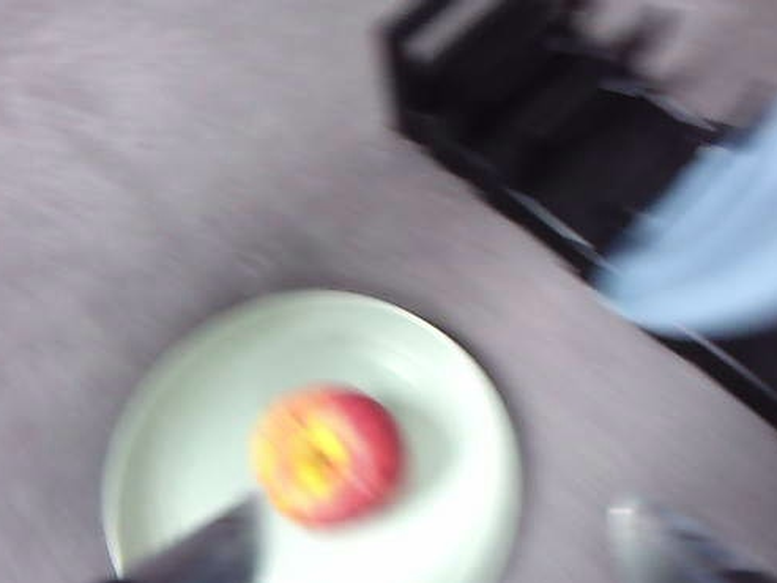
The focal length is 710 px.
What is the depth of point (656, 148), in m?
0.402
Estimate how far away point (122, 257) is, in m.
0.420
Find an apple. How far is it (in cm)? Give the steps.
Pixel: (327, 441)
Edge pixels: (255, 476), (398, 432)
Apparent size = √((398 − 255)² + (476 − 432)²) = 150 px
True size ≈ 7.2 cm
Depth = focal length × true size / apparent size = 710 × 7.2 / 150 = 34.1 cm
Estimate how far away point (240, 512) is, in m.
0.120
